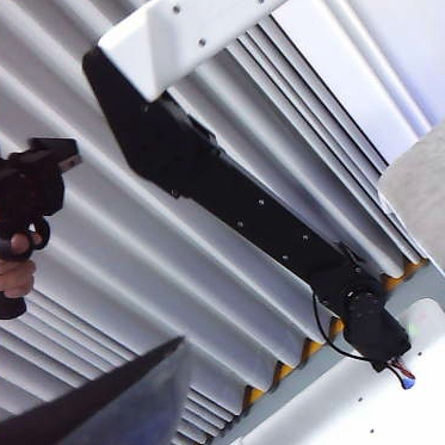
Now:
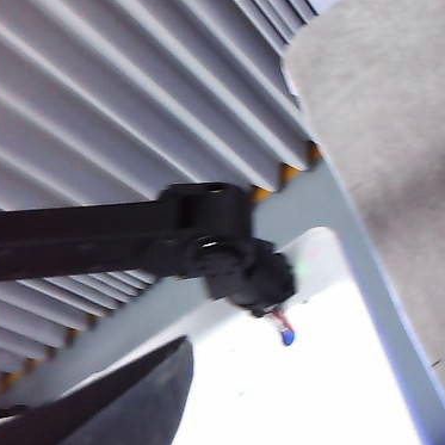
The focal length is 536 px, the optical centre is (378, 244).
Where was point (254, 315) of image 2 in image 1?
[377, 369]
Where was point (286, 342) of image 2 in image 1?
[408, 386]
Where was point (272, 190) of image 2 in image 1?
hidden
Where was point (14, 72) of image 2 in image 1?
[144, 225]
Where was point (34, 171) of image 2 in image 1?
[149, 308]
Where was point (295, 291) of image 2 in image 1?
[410, 346]
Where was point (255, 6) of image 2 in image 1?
[338, 163]
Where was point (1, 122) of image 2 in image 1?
[128, 267]
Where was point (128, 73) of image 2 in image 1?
hidden
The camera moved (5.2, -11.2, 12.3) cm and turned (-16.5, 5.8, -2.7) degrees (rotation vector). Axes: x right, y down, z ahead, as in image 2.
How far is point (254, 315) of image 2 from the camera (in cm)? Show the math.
Match in image 1: (377, 369)
Lens distortion: small
Corrected for the turn = (377, 369) rotated by (16.5, -5.8, 2.7) degrees = (321, 211)
Parallax in y = 211 - 315 = -104 px
Pixels from centre = 211 - 244 = -33 px
Depth = (focal length * move down - pixels from centre * move ahead) / parallax = (536 * (-11.2) - (-33) * 12.3) / (-104) = (-6003.2 - (-405.9)) / (-104) = -5597.3 / (-104) = 53.8 cm
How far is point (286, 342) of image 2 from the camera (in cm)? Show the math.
Match in image 1: (408, 386)
Lens distortion: small
Corrected for the turn = (408, 386) rotated by (16.5, -5.8, 2.7) degrees = (350, 228)
Parallax in y = 228 - 342 = -114 px
Pixels from centre = 228 - 244 = -16 px
Depth = (focal length * move down - pixels from centre * move ahead) / parallax = (536 * (-11.2) - (-16) * 12.3) / (-114) = (-6003.2 - (-196.8)) / (-114) = -5806.4 / (-114) = 50.9 cm
